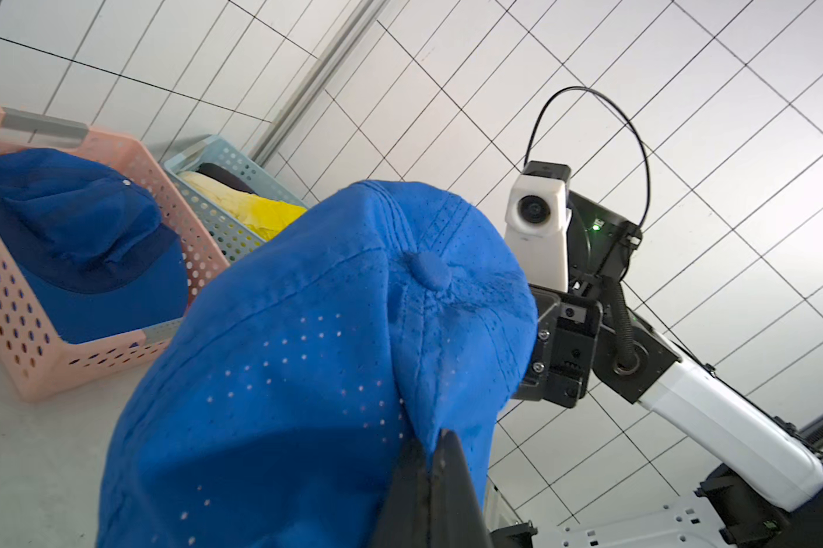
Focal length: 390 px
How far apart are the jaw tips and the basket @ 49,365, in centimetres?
It's 36.8 centimetres.
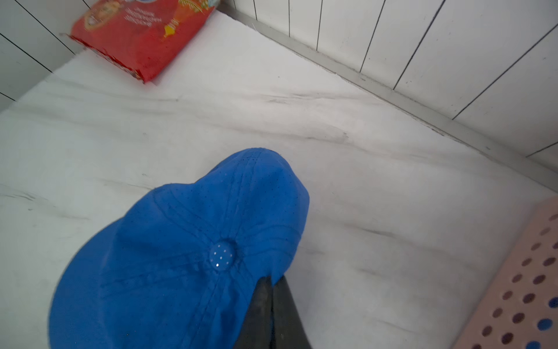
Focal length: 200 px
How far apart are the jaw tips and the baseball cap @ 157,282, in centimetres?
It's 5.6 centimetres.
